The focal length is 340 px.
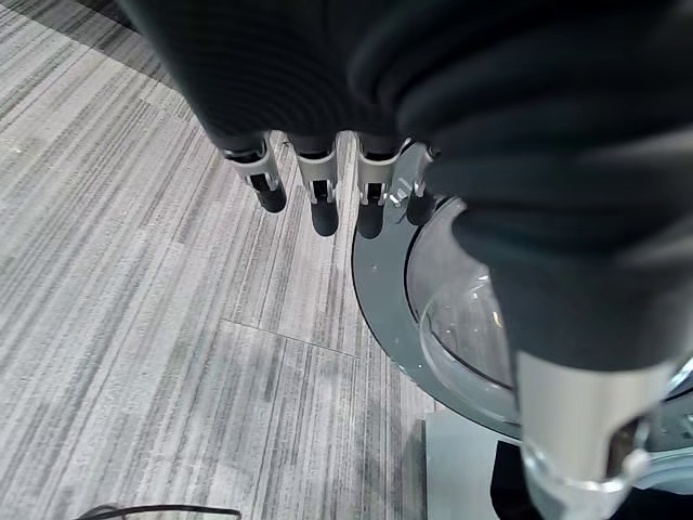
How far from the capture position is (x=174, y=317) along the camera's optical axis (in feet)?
1.774

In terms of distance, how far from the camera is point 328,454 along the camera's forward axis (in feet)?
1.891

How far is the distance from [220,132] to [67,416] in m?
0.510

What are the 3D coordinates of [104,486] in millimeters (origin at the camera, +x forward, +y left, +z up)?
(405, 296, -246)

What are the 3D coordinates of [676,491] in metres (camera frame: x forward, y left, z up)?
(0.377, -0.366, -0.238)

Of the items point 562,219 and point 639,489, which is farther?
point 639,489

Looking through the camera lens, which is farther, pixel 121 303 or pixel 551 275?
pixel 121 303

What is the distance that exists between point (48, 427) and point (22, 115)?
1.676 ft

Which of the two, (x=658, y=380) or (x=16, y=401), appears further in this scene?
(x=16, y=401)

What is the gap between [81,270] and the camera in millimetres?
502

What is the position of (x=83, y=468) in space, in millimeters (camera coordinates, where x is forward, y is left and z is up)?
(402, 318, -223)

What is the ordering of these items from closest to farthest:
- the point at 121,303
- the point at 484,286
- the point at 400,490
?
the point at 484,286 < the point at 121,303 < the point at 400,490

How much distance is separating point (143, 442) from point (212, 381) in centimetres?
11.3

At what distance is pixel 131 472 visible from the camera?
42.5 cm

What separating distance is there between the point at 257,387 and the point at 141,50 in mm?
809

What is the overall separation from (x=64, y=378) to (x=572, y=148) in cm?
56.9

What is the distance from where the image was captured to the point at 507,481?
0.491 metres

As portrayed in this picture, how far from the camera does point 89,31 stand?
719mm

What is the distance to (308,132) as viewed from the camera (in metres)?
0.070

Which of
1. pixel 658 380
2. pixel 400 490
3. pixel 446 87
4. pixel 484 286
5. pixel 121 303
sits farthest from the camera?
pixel 400 490

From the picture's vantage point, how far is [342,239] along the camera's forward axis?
33.14 inches

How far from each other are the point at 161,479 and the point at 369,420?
1.143 ft

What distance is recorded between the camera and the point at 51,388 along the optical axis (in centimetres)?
41.9
